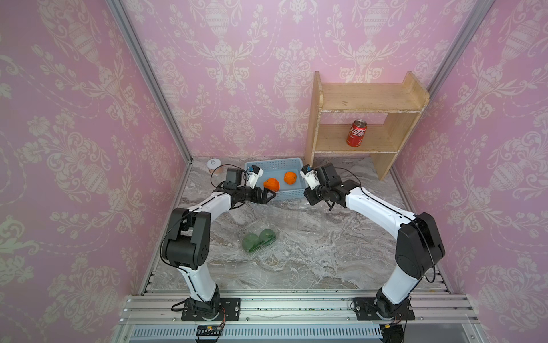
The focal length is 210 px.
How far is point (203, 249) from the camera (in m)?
0.510
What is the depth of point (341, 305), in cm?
78.1
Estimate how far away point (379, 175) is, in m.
1.143
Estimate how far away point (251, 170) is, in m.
0.867
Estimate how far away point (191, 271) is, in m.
0.528
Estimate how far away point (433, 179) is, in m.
0.956
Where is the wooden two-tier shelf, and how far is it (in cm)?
(384, 142), 99.8 cm
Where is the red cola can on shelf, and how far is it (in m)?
(355, 139), 0.950 m
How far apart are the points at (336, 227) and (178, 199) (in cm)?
80.8
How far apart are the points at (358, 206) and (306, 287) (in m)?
0.412
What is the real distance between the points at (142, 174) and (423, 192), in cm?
125.0
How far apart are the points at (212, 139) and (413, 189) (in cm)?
109.5
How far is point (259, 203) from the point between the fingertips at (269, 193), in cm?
10.0
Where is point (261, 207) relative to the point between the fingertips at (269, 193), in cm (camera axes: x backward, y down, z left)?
-8.7, 7.0, 4.4
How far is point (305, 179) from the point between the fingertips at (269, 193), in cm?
19.8
